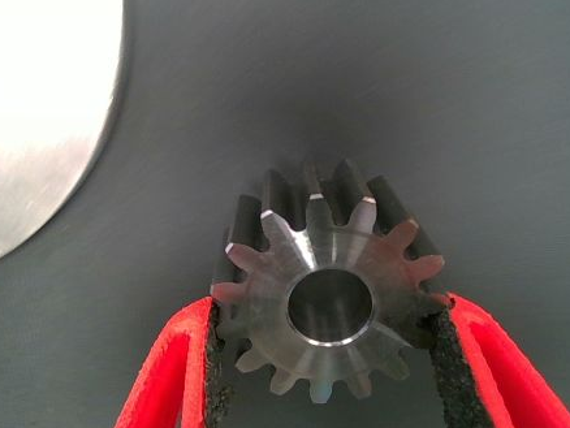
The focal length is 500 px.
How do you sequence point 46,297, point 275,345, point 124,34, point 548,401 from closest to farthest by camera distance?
1. point 548,401
2. point 275,345
3. point 124,34
4. point 46,297

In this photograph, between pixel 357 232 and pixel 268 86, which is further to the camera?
pixel 268 86

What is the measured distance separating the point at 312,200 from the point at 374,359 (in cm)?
3.2

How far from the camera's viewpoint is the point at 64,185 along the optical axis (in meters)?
0.118

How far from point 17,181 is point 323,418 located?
0.106m

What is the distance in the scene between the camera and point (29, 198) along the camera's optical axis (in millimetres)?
118

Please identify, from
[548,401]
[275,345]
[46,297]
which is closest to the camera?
[548,401]

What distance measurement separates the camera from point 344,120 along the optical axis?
0.400 ft

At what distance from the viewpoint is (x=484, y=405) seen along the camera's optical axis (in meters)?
0.070

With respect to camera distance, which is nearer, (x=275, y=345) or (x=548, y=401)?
(x=548, y=401)

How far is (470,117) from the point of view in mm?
125

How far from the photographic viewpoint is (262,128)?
12.1cm

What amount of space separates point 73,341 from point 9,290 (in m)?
0.022

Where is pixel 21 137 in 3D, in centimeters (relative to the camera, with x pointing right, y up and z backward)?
(-6.1, 1.8, -11.4)

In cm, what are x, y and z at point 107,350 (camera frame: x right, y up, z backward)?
(-4.9, -3.8, -13.9)

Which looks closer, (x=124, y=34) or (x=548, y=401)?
(x=548, y=401)

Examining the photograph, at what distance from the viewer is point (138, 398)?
71mm

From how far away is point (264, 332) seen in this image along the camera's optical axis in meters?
0.089

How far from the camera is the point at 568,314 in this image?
143 mm

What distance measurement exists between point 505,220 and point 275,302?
0.251 feet

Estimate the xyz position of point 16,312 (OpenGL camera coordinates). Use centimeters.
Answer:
(-7.2, -2.6, -13.3)

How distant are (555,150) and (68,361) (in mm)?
142

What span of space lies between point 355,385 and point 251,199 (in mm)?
41
